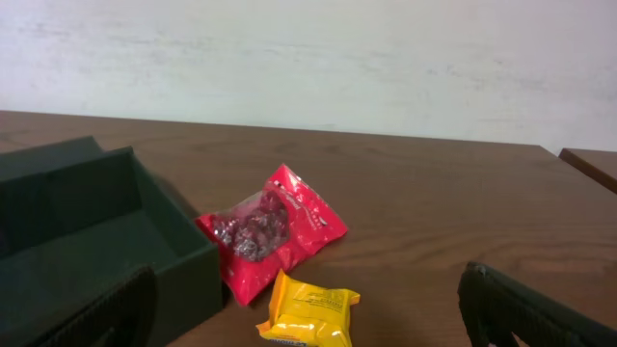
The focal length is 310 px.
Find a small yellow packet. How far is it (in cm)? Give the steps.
Location: (310, 308)
Edge pixels: (269, 304), (349, 325)
Size in the image = √((349 - 269)² + (325 - 304)²) = 83 px
Real size ≈ 6.7 cm
Distance from the camera = focal length · real size / size in the image = 310 · 6.7 / 83 = 25.0 cm
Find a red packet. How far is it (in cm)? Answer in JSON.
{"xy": [271, 229], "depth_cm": 31.1}
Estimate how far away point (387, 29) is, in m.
0.535
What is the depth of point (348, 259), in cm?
33.4
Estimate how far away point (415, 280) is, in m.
0.317
